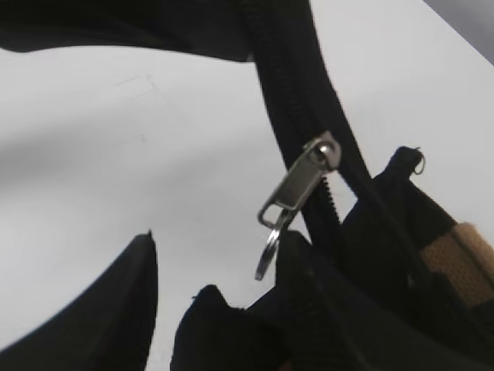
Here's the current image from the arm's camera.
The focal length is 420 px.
Sideways distance, fingertips to the bag at pixel [377, 311]?
2.9 cm right
Find the distance between the bag at pixel [377, 311] and the camera.
8.0 cm
